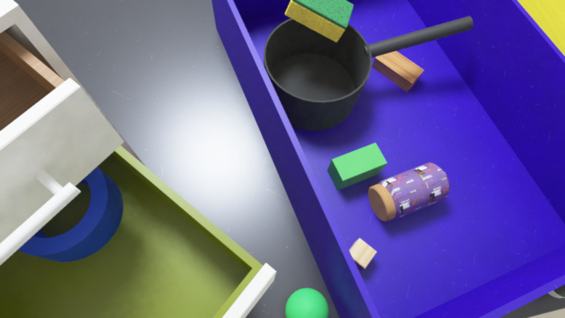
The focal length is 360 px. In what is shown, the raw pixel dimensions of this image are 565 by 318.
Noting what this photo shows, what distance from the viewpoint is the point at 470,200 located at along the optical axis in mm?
587

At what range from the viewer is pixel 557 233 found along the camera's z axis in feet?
1.88

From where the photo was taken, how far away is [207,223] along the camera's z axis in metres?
0.36

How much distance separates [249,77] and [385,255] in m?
0.34

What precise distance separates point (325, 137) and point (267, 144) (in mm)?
101

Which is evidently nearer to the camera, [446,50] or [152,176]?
[152,176]

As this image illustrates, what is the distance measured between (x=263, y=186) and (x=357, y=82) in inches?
9.72

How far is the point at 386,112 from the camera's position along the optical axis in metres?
0.65

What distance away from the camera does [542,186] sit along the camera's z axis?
23.41 inches

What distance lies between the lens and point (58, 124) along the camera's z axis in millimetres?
274

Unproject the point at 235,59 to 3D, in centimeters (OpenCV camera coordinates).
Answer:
(-7.9, -16.7, 61.2)

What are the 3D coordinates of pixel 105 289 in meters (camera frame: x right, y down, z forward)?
(-0.194, 0.143, 0.399)

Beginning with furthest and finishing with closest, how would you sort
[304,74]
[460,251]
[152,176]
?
1. [304,74]
2. [460,251]
3. [152,176]

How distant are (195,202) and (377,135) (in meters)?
0.32

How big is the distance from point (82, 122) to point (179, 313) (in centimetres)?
22.6

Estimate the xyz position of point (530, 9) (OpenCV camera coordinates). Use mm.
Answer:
(616, -370, 905)

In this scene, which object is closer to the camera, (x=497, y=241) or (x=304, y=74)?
(x=497, y=241)

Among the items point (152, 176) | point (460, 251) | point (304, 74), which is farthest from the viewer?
point (304, 74)

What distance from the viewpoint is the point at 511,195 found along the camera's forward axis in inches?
23.38

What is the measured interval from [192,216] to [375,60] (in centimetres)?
46.3

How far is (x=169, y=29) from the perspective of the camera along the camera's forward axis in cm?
69.9

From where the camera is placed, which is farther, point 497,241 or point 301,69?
point 301,69

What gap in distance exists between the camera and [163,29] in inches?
27.50
